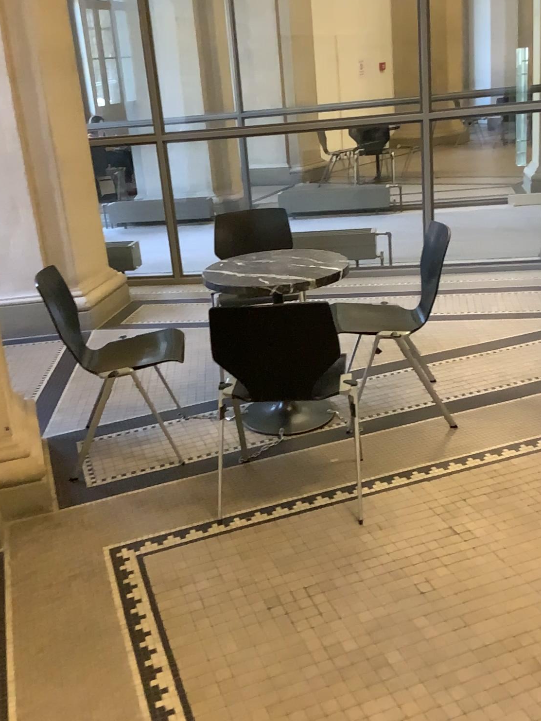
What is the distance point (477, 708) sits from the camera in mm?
1936

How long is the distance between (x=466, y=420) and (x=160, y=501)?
1.37 metres

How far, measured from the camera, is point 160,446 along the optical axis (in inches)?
135

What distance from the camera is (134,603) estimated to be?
2411 millimetres

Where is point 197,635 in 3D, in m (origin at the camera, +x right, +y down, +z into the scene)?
(-0.21, 0.78, 2.25)

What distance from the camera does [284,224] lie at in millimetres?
4361

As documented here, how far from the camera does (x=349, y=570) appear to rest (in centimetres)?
249

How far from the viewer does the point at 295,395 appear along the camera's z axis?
2689 mm

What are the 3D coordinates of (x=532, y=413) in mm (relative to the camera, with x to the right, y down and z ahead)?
(1138, 230, 3403)

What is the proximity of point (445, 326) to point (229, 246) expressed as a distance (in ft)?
4.47

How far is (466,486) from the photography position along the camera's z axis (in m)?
2.90

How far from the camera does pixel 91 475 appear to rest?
3.23 metres

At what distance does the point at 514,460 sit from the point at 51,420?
2186 millimetres

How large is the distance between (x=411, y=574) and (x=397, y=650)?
1.13 feet

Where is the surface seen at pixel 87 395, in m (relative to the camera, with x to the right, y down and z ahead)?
(-0.97, 0.18, 4.12)

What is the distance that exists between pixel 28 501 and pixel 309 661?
51.0 inches

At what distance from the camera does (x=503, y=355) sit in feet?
13.4

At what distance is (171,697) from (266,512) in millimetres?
885
